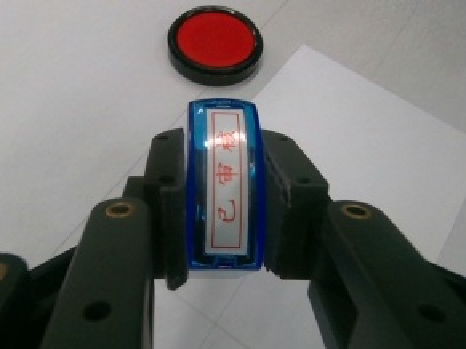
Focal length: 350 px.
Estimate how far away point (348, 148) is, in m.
0.230
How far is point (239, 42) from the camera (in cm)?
24.9
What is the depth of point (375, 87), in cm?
25.4
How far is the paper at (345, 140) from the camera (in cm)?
22.5
